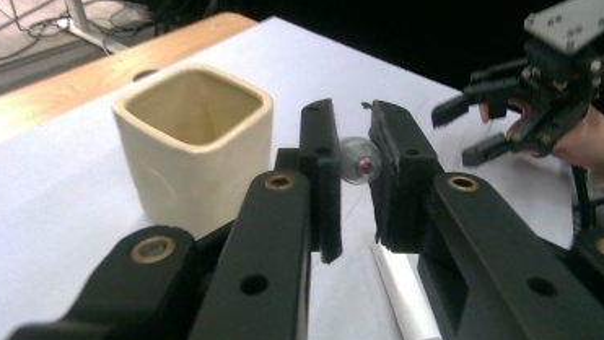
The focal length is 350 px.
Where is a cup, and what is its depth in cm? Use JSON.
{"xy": [191, 114], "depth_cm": 28.3}
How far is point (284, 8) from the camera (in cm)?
133.2
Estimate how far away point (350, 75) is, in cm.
51.3
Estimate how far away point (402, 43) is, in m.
1.118
